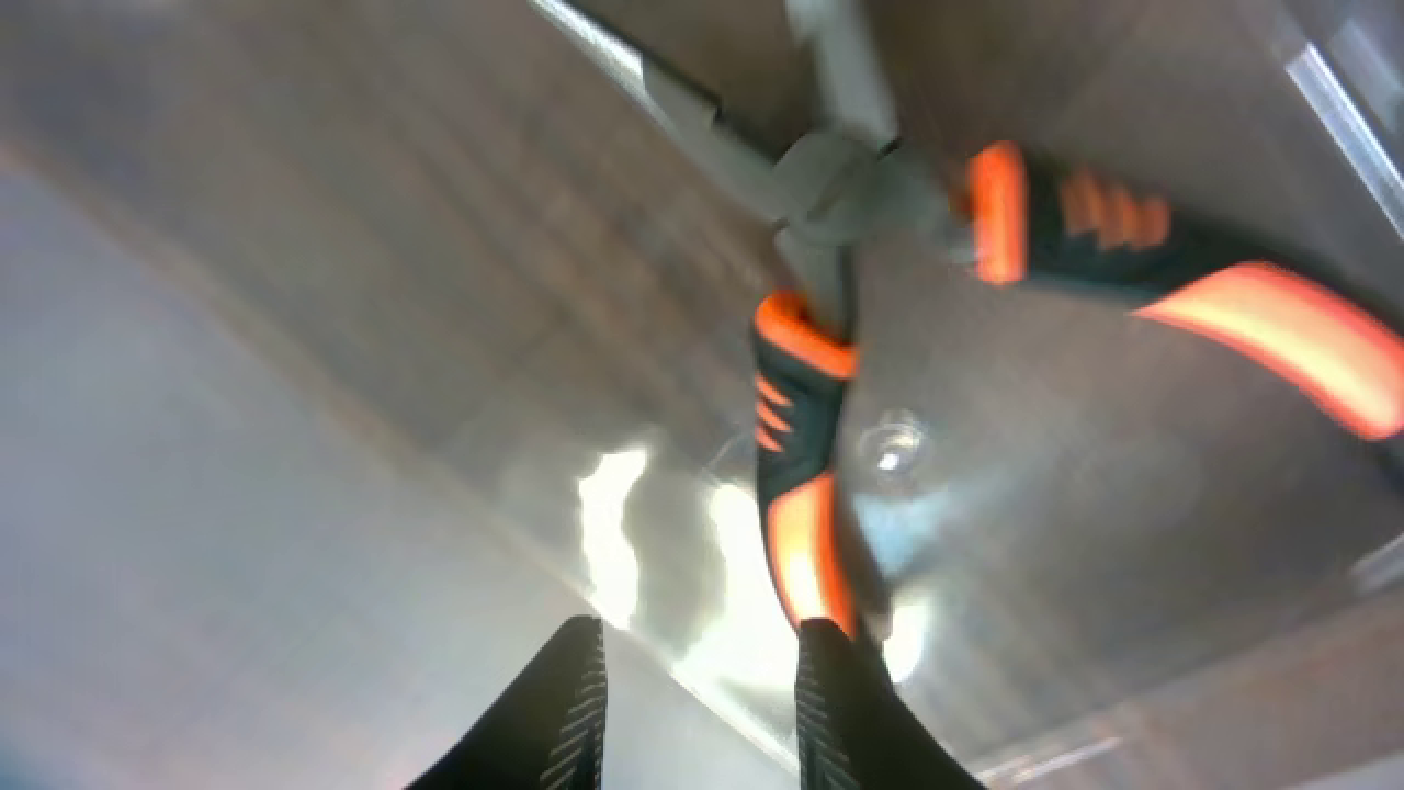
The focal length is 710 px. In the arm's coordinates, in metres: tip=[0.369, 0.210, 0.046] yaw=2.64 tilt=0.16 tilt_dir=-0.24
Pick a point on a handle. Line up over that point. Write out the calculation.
Handle: at (1069, 229)
Where the gripper would land: (738, 447)
Gap right in the picture ≈ 0.047 m
Gap up in the picture ≈ 0.049 m
Picture right, in the arm's axes = (cos(yaw), sin(yaw)) = (cos(2.64), sin(2.64)) = (-0.877, 0.481)
Picture up, in the arm's axes = (-sin(yaw), cos(yaw)) = (-0.481, -0.877)
Move = gap right × picture right + gap up × picture up = 0.047 × (-0.877, 0.481) + 0.049 × (-0.481, -0.877) = (-0.065, -0.020) m
Goal = tip + move = (0.369, 0.210) + (-0.065, -0.020) = (0.304, 0.190) m
Length of the move = √((-0.065)² + (-0.020)²) = 0.068 m
Lined up already (within 0.02 m)? 0.068 ≥ 0.02, so no
